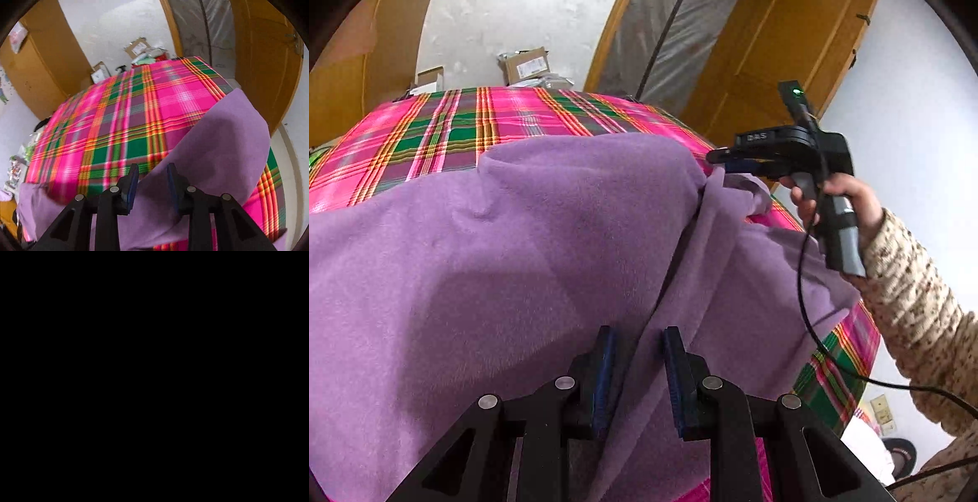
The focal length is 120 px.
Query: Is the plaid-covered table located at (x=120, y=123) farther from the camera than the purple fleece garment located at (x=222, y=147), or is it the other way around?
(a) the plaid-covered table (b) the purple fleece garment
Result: (a)
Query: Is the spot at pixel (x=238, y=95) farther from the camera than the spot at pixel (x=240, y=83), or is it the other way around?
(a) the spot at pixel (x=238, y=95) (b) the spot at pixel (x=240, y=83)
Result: (b)
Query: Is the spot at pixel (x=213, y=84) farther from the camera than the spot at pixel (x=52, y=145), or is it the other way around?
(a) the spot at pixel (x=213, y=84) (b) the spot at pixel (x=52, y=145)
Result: (b)
